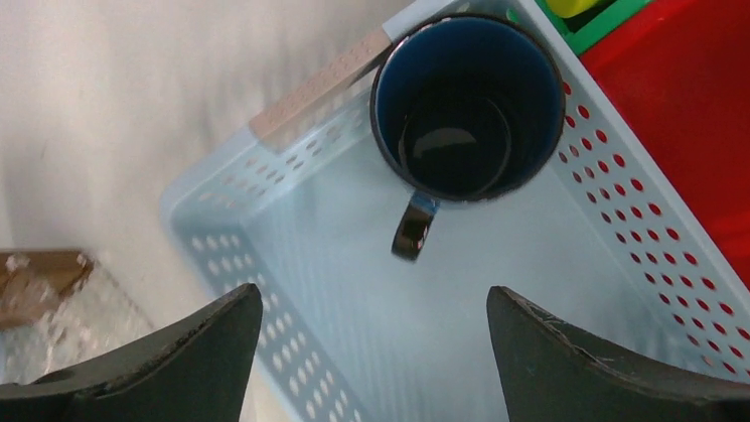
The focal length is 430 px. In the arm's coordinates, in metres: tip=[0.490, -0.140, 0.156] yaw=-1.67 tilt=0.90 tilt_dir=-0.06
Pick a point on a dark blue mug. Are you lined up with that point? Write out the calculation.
Dark blue mug: at (467, 93)
Spot straight below the gripper: (386, 277)
Error right in the picture ~ 0.052 m
Error up in the picture ~ 0.117 m
Picture right, in the arm's axes = (cos(yaw), sin(yaw)) = (cos(-1.67), sin(-1.67)) = (-0.099, -0.995)
Picture up, in the arm's axes = (-sin(yaw), cos(yaw)) = (0.995, -0.099)
Move = error right * picture right + error up * picture up = 0.052 * (-0.099, -0.995) + 0.117 * (0.995, -0.099) = (0.111, -0.063) m
New position = tip + move = (0.490, -0.140) + (0.111, -0.063) = (0.601, -0.203) m
Length of the move = sqrt(0.111**2 + (-0.063)**2) = 0.128 m
Lined up (within 0.02 m)? 0.128 >= 0.02, so no
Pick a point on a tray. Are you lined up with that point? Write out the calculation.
Tray: at (281, 214)
Spot straight below the gripper: (386, 277)
Error right in the picture ~ -0.071 m
Error up in the picture ~ 0.043 m
Picture right, in the arm's axes = (cos(yaw), sin(yaw)) = (cos(-1.67), sin(-1.67)) = (-0.099, -0.995)
Picture up, in the arm's axes = (-sin(yaw), cos(yaw)) = (0.995, -0.099)
Move = error right * picture right + error up * picture up = -0.071 * (-0.099, -0.995) + 0.043 * (0.995, -0.099) = (0.050, 0.066) m
New position = tip + move = (0.490, -0.140) + (0.050, 0.066) = (0.540, -0.074) m
Length of the move = sqrt(0.050**2 + 0.066**2) = 0.083 m
Lined up (within 0.02 m)? 0.083 >= 0.02, so no
